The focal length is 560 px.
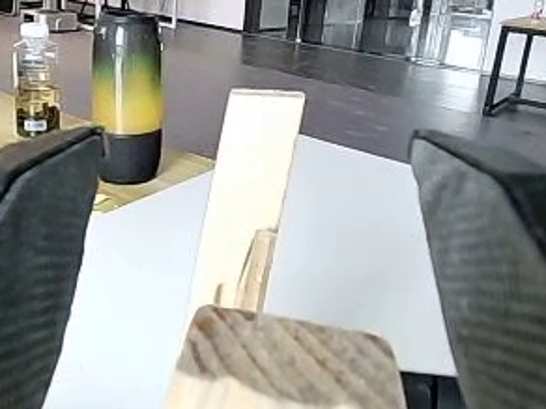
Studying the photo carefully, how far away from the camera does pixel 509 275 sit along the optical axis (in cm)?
6.9

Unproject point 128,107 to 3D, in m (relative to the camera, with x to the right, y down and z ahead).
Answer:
(-0.179, -0.121, 0.684)

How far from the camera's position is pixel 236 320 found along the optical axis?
107 millimetres

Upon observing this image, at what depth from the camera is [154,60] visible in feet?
2.263

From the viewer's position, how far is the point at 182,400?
9.9cm

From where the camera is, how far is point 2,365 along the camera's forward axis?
0.225 feet

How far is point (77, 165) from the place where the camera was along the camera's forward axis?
0.287 feet

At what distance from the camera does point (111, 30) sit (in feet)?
2.164

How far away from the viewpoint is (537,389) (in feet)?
0.214

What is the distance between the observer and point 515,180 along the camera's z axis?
71 millimetres
